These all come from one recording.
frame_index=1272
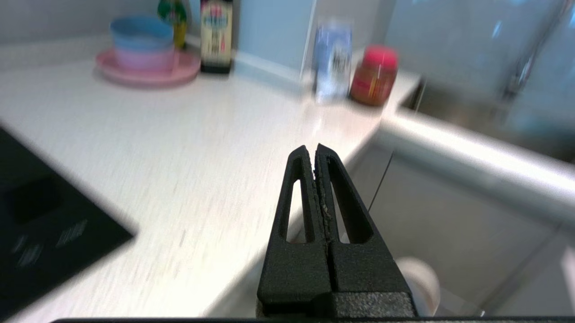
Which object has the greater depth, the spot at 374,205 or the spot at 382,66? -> spot at 374,205
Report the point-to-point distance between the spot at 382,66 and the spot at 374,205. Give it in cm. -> 30.0
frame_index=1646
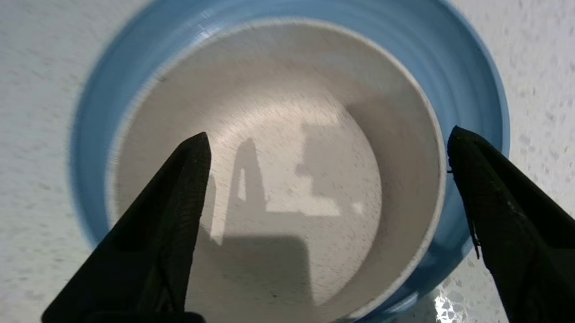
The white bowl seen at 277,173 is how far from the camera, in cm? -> 18.8
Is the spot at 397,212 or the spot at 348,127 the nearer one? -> spot at 397,212
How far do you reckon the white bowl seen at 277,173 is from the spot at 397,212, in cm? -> 6.4
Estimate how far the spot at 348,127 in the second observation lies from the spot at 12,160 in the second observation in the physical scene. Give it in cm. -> 19.3
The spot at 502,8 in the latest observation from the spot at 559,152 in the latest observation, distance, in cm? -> 9.8
